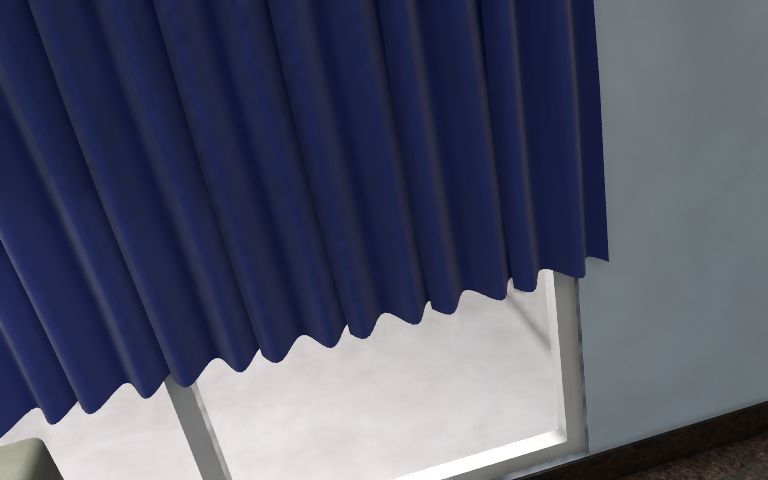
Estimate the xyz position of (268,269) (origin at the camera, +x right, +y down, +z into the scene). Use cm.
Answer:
(-21.9, 5.6, 128.6)

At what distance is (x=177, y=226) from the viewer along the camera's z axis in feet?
4.011

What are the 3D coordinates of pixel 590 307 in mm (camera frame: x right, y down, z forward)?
(474, 155, 1553)

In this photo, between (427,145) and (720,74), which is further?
(720,74)

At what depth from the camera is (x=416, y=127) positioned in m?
1.189

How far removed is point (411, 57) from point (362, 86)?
0.313ft

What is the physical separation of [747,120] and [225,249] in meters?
1.120

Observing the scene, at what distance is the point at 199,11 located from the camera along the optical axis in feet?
3.597

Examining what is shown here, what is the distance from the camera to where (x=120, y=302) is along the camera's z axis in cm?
121.5

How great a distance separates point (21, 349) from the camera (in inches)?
47.30

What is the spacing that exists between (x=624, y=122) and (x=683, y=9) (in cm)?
23.7

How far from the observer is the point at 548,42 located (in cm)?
120.2

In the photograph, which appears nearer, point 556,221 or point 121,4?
point 121,4

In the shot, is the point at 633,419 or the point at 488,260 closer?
the point at 488,260

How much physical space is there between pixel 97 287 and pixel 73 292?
0.071 metres

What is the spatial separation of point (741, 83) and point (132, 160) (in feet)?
3.986

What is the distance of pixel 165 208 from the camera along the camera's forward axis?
4.003 ft

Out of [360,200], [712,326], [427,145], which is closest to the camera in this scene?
[427,145]

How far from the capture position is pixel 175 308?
4.144 ft

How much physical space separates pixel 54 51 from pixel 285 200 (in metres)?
0.428

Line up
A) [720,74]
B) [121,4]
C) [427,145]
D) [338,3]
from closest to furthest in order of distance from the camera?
1. [121,4]
2. [338,3]
3. [427,145]
4. [720,74]

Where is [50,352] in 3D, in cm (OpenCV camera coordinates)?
(-62.0, 20.9, 125.8)

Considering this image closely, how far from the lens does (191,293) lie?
1.304 metres
